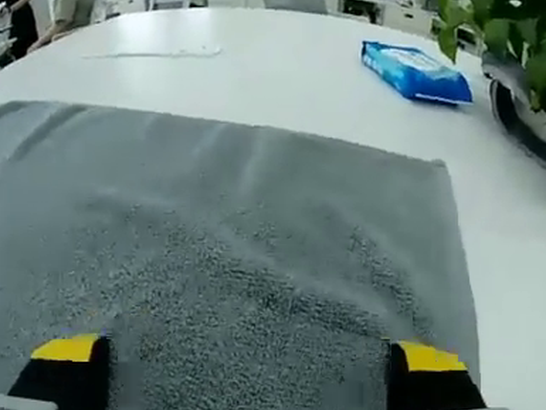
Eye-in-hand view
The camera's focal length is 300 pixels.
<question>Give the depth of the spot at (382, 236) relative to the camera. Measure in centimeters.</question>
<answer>The estimated depth of the spot at (382, 236) from the camera is 16.9 cm.</answer>
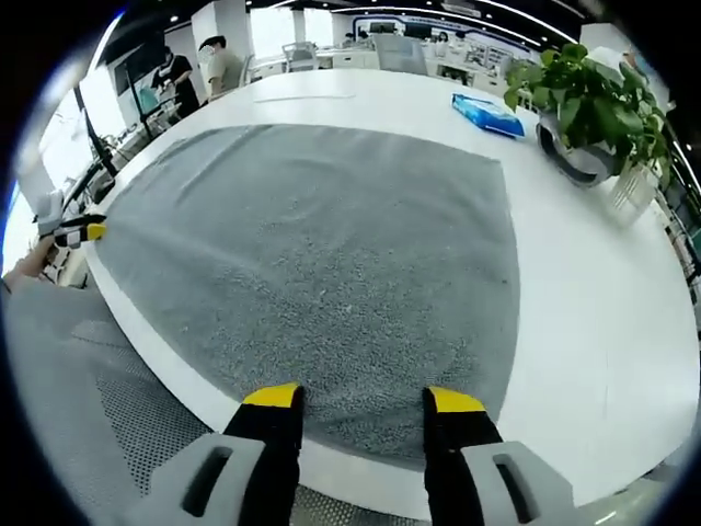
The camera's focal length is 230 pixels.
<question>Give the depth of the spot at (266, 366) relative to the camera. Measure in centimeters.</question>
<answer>The estimated depth of the spot at (266, 366) from the camera is 12.4 cm.</answer>
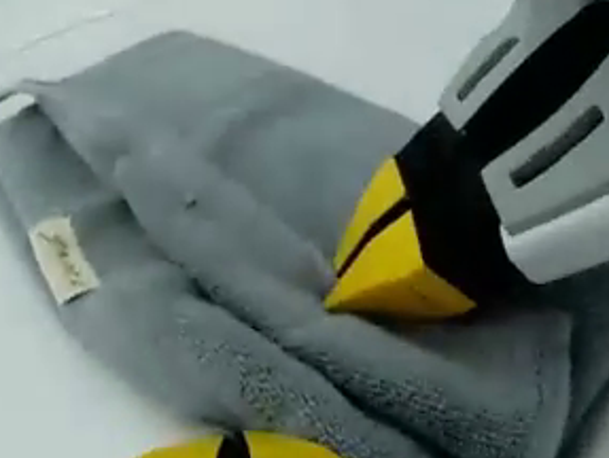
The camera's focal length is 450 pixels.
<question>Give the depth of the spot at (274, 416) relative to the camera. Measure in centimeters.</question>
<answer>The estimated depth of the spot at (274, 416) from the camera is 11.4 cm.</answer>
